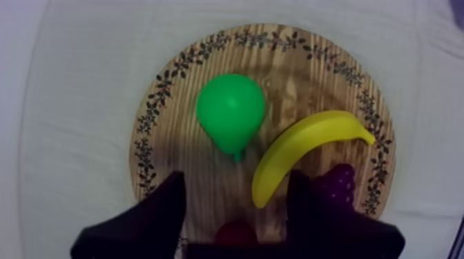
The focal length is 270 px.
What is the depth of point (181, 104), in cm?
31.3
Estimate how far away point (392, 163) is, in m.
0.289
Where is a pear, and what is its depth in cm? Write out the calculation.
Position in the image: (231, 110)
Opposite edges: (212, 138), (249, 78)
Size in the image = √((249 − 212)² + (138 − 78)²) = 70 px
Physical size ≈ 7.2 cm
Distance = focal length × physical size ÷ size in the image = 270 × 7.2 ÷ 70 = 27.8 cm
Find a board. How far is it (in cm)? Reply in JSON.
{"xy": [148, 131], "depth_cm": 31.3}
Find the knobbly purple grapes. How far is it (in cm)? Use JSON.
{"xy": [341, 187], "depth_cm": 27.2}
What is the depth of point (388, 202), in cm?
29.9
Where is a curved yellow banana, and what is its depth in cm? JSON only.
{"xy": [304, 148], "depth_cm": 27.2}
